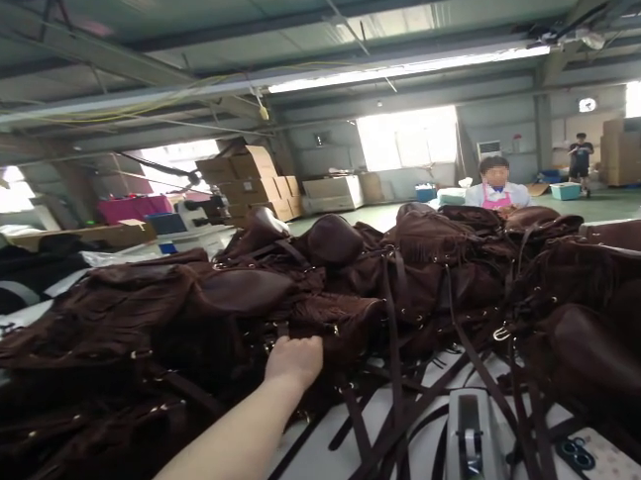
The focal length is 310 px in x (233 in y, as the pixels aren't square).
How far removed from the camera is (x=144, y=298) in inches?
26.27

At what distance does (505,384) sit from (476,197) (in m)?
1.559

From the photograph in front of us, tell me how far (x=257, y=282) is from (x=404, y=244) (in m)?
0.381

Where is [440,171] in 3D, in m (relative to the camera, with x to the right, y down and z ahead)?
(2.520, -2.008, 6.308)

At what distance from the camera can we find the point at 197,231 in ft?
9.889

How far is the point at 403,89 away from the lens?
5280mm

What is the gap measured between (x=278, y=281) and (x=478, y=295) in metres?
0.461

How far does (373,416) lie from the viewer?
57.9 cm

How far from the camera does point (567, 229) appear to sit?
2.467 ft

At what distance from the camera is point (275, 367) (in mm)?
526

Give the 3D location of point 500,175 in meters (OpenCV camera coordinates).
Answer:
(1.025, -0.507, 1.591)

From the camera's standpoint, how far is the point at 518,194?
175.5cm

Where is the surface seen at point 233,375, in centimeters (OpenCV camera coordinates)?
(-14.0, 31.9, 64.9)

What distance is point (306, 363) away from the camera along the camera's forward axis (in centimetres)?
52.1

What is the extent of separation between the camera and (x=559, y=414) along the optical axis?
430mm

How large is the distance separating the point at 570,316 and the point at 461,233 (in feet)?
1.282
